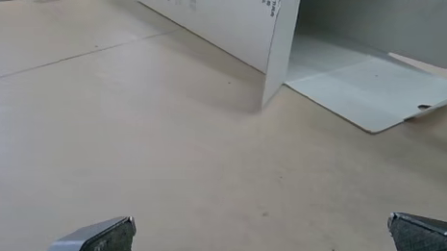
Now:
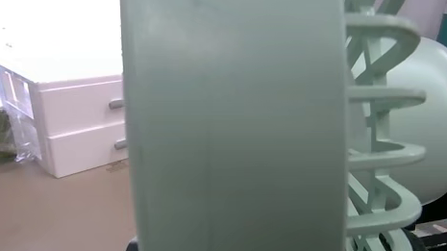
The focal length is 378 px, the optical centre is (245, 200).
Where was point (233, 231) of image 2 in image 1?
out of view
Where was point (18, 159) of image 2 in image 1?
out of view
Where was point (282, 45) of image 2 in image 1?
out of view
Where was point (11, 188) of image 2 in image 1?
out of view
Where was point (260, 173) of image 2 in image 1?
out of view
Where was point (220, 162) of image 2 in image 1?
out of view
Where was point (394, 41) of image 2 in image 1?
out of view
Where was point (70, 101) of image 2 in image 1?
out of view
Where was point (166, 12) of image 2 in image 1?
out of view
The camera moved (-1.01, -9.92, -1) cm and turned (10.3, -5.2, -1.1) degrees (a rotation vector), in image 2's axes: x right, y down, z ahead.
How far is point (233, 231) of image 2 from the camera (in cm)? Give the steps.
Match in image 1: out of view, so can't triangulate
Estimated depth ≈ 5.5 cm
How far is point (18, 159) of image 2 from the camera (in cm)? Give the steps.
Match in image 1: out of view, so can't triangulate
Estimated depth ≈ 41.1 cm
